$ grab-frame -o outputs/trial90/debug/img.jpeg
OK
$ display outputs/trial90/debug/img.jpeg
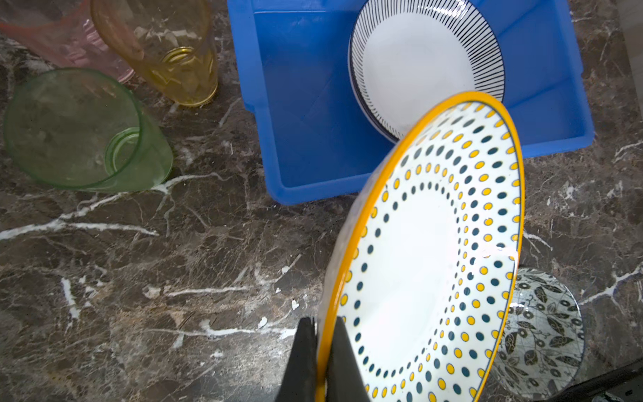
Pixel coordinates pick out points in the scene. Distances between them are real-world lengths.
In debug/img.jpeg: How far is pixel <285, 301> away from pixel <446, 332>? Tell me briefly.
About 16.5 cm.
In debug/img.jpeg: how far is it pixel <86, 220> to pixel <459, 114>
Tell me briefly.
Straight line: 33.8 cm.
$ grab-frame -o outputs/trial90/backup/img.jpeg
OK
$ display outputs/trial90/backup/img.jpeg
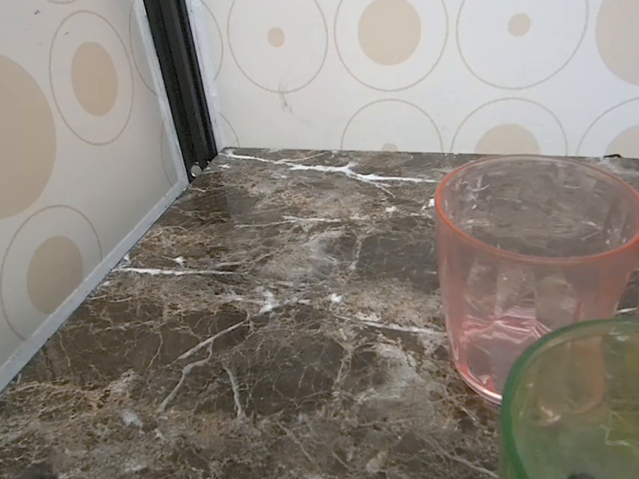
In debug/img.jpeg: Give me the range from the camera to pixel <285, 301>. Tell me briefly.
Maybe 27.4 cm.
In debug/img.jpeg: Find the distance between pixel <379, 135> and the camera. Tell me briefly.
Roughly 30.9 cm.
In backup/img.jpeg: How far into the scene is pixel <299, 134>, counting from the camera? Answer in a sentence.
It's roughly 53.6 cm from the lens.
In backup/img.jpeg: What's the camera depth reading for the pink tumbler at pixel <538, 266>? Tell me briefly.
Roughly 19.0 cm from the viewpoint.
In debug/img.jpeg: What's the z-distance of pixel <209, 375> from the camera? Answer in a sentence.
It's 25.2 cm away.
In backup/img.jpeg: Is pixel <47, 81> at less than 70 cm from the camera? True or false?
True.
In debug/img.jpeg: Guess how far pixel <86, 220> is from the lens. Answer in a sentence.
The camera is 23.8 cm from pixel <86, 220>.
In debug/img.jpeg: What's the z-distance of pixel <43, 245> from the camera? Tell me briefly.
Roughly 22.9 cm.
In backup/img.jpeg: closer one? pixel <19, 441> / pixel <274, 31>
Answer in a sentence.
Pixel <19, 441> is nearer the lens.
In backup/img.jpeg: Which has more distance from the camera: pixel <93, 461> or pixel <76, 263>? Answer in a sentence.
The farther one is pixel <76, 263>.
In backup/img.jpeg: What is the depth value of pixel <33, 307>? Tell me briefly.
37.9 cm.
